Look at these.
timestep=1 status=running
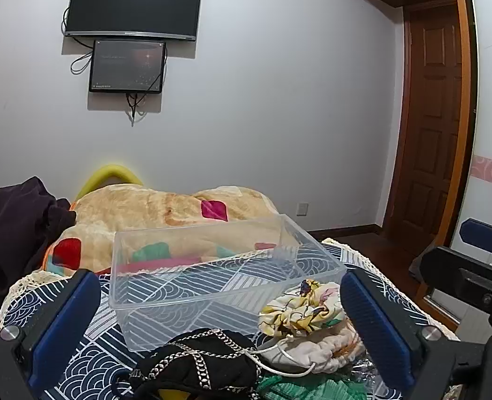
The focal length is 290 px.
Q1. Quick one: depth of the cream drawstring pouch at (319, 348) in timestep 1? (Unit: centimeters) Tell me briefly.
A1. Around 21.6 centimetres.

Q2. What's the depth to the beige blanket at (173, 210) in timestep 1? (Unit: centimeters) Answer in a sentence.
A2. The beige blanket at (173, 210) in timestep 1 sits about 85.3 centimetres away.

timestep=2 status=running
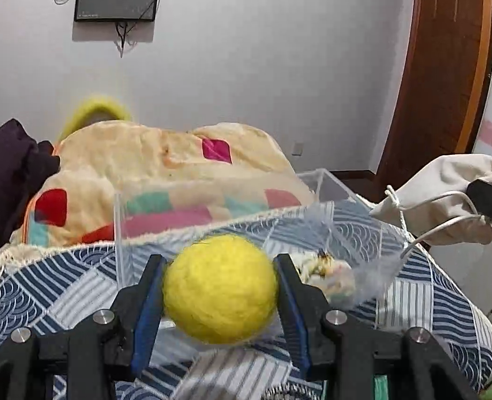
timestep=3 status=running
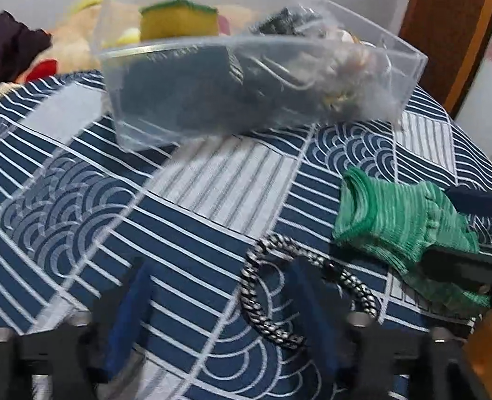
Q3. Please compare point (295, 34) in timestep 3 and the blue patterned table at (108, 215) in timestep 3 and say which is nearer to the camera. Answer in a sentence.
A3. The closer one is the blue patterned table at (108, 215) in timestep 3.

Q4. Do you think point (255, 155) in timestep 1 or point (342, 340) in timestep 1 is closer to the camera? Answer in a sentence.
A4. Point (342, 340) in timestep 1 is closer.

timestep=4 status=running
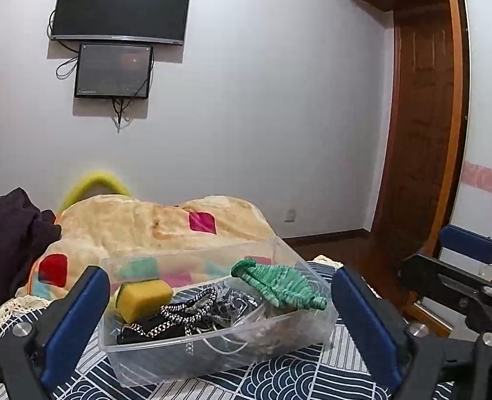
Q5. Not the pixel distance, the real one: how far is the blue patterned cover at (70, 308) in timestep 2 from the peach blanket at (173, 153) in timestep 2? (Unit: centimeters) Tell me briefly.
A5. Straight line: 55.4 centimetres.

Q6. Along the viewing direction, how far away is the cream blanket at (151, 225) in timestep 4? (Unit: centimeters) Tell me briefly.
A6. About 80.2 centimetres from the camera.

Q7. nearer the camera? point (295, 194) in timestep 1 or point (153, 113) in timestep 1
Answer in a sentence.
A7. I'd say point (153, 113) in timestep 1.

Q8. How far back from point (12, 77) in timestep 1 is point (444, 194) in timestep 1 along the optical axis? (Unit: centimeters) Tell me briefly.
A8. 69.7 centimetres, approximately.

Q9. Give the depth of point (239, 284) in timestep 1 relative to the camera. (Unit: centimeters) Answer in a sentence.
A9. The depth is 39.6 centimetres.

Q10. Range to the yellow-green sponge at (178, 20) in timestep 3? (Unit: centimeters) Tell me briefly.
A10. About 16.1 centimetres from the camera.

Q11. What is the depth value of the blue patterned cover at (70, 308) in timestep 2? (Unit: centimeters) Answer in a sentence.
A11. The camera is 22.6 centimetres from the blue patterned cover at (70, 308) in timestep 2.

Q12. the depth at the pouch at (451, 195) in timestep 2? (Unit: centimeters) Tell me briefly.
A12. 14.5 centimetres from the camera.

